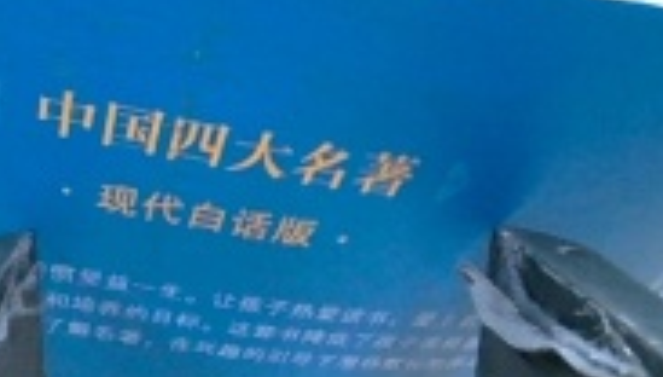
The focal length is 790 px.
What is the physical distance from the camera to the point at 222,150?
10.9 centimetres

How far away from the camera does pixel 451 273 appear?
0.114 m

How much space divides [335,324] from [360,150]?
0.052m

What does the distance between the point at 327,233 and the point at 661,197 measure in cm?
4.5

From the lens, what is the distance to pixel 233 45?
8.0 centimetres

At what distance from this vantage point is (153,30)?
0.078 meters

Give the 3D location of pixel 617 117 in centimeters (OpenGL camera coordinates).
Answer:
(3.1, 0.8, -9.6)

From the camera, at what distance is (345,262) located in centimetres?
12.7

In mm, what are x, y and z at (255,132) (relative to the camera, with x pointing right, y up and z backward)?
(-9, 6, -90)

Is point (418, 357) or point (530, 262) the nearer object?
point (530, 262)

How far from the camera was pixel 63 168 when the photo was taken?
8.7 cm

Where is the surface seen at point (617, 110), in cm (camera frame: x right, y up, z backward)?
(3.1, 0.9, -9.5)

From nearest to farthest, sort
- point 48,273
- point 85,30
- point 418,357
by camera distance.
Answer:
1. point 85,30
2. point 48,273
3. point 418,357

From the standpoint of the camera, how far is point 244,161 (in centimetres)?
11.1

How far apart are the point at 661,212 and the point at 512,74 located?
3.5 centimetres

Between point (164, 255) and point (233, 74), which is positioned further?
point (164, 255)

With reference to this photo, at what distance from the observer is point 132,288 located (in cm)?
12.2

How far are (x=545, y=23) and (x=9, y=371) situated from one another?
0.232ft

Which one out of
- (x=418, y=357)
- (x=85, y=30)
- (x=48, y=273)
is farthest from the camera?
(x=418, y=357)

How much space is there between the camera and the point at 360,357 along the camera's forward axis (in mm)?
145

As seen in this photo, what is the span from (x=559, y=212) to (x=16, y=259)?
0.220ft

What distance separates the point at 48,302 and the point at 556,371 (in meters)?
0.069

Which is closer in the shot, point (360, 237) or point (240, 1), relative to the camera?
point (240, 1)
